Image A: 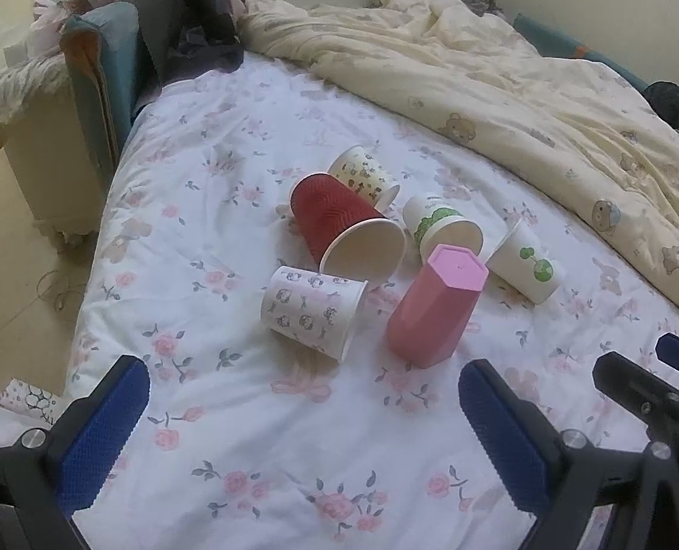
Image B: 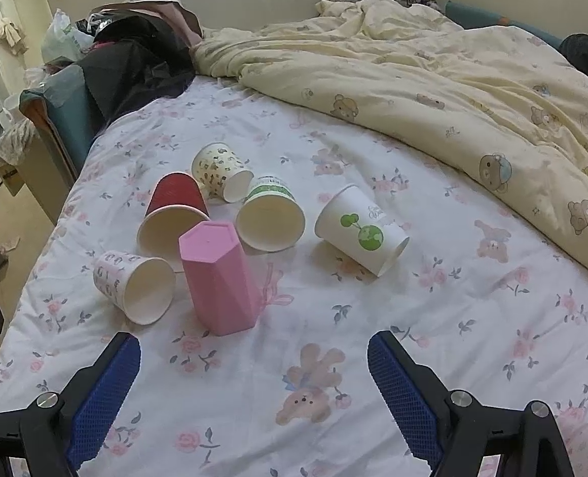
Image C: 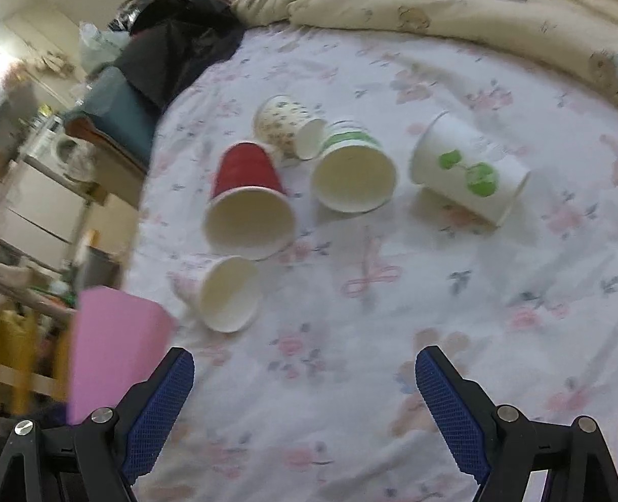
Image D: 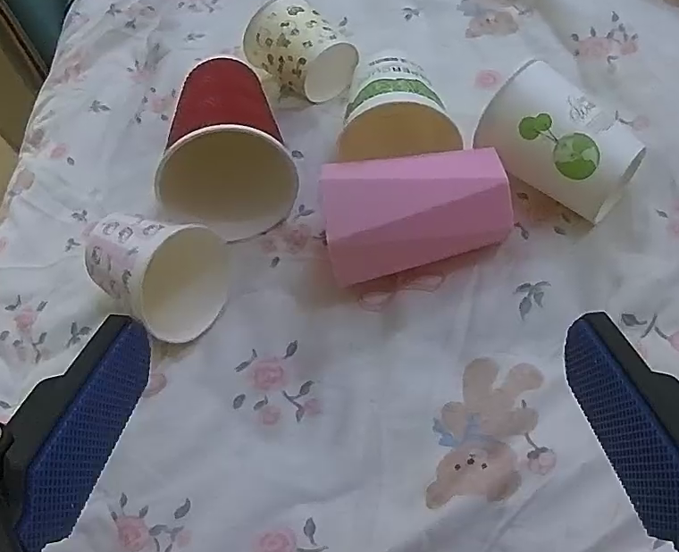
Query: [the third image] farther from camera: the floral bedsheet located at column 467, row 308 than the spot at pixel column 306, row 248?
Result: No
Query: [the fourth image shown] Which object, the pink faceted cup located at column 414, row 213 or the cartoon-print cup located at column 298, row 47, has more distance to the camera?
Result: cartoon-print cup
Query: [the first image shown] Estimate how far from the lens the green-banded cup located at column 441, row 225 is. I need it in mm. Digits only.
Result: 351
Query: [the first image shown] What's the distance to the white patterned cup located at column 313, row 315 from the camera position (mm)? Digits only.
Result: 269
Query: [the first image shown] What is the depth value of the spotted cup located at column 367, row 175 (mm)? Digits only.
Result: 416
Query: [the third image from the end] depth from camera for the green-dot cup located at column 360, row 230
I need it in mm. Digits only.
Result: 301
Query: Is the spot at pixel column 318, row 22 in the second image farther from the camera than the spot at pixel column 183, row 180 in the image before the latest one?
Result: Yes
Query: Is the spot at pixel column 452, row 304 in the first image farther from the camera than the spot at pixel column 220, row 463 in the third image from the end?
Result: Yes
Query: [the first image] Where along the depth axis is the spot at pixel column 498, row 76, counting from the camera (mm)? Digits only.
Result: 775
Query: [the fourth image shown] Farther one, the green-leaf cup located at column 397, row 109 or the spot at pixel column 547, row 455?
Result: green-leaf cup located at column 397, row 109
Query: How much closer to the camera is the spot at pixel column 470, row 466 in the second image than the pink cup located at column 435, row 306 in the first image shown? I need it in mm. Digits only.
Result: 225
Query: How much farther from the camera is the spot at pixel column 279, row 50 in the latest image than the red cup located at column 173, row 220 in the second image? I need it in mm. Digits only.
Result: 76
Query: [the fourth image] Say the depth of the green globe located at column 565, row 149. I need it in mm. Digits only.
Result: 263
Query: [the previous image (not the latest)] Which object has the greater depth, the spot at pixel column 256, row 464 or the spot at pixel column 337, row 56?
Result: spot at pixel column 337, row 56
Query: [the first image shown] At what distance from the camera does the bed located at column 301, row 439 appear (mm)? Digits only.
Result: 250
